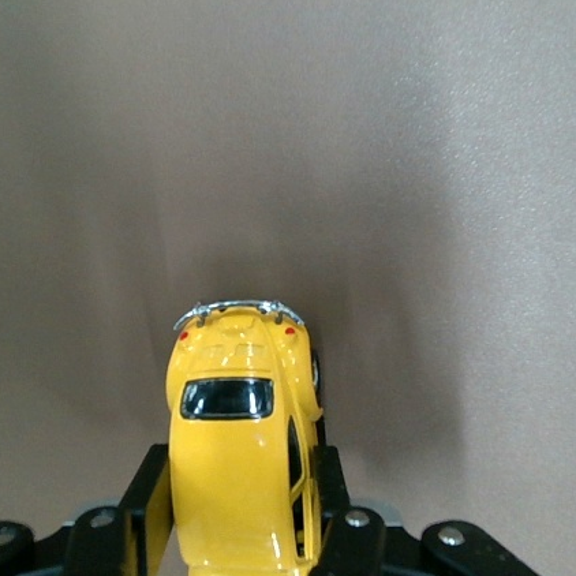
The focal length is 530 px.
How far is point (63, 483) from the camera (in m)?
0.19
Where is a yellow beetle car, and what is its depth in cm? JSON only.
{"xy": [242, 380], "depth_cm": 14.0}
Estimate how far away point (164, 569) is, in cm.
19.0
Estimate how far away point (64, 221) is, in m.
0.18
